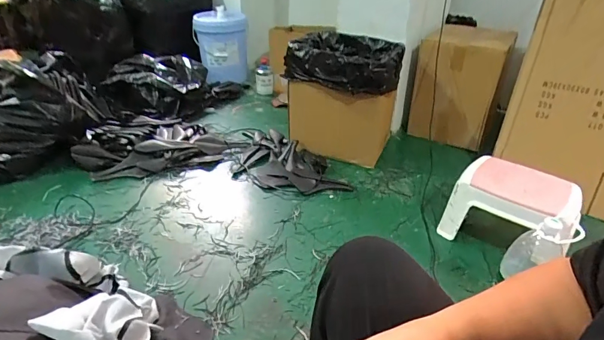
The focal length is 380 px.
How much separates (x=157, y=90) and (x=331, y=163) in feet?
2.723

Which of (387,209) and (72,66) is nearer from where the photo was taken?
(387,209)

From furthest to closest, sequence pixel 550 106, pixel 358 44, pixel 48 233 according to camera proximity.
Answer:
pixel 358 44
pixel 550 106
pixel 48 233

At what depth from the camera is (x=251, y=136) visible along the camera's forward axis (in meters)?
1.605

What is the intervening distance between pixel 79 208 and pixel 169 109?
632mm

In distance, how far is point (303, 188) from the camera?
1.307 metres

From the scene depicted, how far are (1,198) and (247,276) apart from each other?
88.9 cm

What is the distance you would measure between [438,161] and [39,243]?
137.6cm

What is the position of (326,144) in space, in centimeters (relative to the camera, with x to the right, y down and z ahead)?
(9.4, -9.9, 146.1)

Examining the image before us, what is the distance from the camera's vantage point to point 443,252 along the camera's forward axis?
1071 mm

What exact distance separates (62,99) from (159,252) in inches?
25.85

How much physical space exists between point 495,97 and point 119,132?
147.9 centimetres

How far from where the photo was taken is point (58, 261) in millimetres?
840

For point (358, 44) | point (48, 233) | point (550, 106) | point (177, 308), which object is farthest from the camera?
point (358, 44)

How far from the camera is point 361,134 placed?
56.77 inches

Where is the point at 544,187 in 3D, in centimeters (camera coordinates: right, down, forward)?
(64.9, 4.6, 100.6)

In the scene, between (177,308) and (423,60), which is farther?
(423,60)

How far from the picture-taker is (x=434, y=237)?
1.123m

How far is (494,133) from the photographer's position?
1591mm

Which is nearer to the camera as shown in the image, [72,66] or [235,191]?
[235,191]

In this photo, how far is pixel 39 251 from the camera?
840 millimetres

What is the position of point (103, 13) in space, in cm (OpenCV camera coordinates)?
(-87.1, -68.9, 165.5)

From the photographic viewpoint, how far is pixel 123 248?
106.7cm
